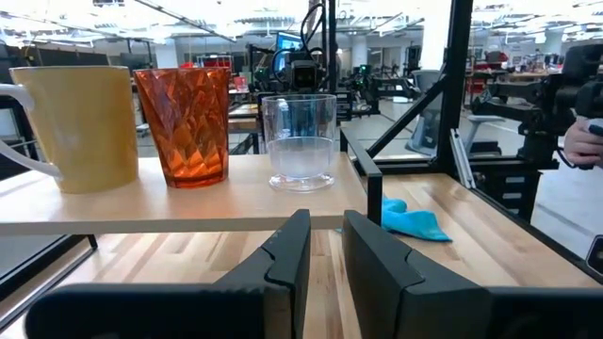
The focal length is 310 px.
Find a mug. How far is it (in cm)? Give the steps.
Position in the image: (81, 127)
Edges: (69, 66), (69, 193)
Size in pixels = 193 - 66 = 127 px
True size ≈ 12.0 cm
Depth = focal length · true size / size in pixels = 310 · 12.0 / 127 = 29.3 cm
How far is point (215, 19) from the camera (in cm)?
456.1
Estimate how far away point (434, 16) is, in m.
3.748
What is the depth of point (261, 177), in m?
0.324
